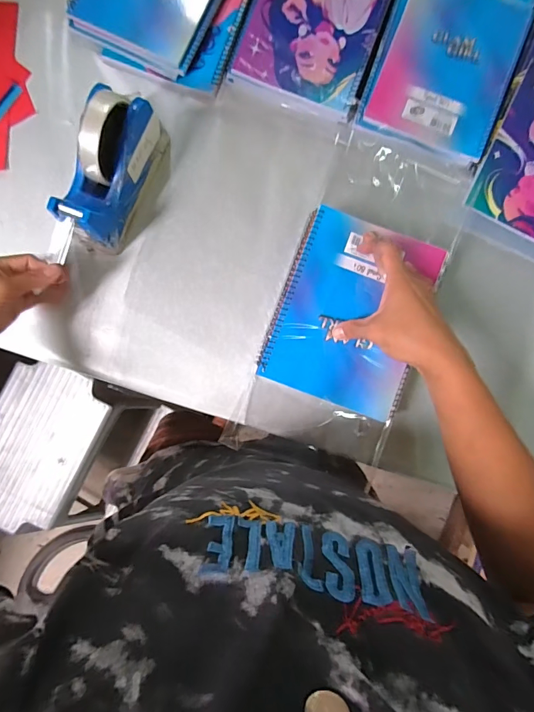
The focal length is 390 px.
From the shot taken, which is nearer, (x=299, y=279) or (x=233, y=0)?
(x=299, y=279)

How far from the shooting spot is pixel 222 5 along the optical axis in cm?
47.0

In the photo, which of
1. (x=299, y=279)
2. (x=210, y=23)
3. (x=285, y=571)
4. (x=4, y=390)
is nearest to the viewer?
(x=285, y=571)

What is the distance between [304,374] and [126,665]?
0.30m

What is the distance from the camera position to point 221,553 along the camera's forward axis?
0.743ft

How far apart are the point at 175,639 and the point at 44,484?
2.771ft

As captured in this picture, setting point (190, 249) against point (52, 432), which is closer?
point (190, 249)

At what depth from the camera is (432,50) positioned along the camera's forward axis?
477 mm

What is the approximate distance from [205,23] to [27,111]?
0.24 meters

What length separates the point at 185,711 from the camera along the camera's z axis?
0.15m

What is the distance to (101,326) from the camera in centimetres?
46.5

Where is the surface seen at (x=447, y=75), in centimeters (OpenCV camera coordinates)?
(21.4, -33.4, 47.4)

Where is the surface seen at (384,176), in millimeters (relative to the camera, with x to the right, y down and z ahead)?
(140, -217, 478)

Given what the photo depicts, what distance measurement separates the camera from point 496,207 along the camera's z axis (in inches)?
18.61

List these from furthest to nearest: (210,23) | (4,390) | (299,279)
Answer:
(4,390)
(210,23)
(299,279)

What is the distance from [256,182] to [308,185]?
0.210 feet

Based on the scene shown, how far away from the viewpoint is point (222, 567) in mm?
215

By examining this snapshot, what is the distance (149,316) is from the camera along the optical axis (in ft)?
1.54

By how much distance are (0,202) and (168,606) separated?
500 mm

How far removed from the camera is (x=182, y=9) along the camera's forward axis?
0.46m

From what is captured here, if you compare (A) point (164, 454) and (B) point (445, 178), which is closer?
(B) point (445, 178)

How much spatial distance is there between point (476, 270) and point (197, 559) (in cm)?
45.3

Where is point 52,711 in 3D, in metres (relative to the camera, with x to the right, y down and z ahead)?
(-0.082, 0.136, 0.148)
